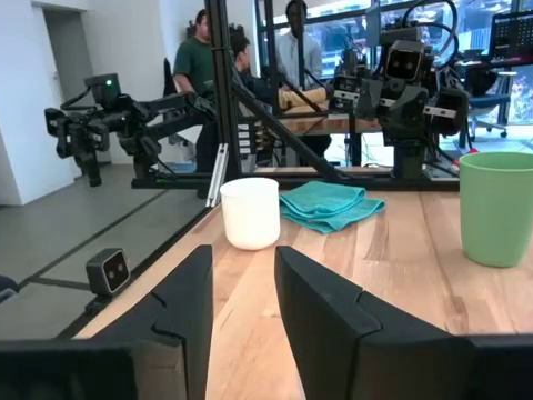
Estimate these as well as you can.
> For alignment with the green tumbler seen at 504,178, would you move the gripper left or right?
From what I can see, right.
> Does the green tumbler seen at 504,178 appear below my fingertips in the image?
No.
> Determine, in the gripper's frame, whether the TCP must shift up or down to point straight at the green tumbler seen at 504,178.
Shift down.
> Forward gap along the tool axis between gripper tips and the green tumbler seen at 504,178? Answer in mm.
That'd be 274 mm.
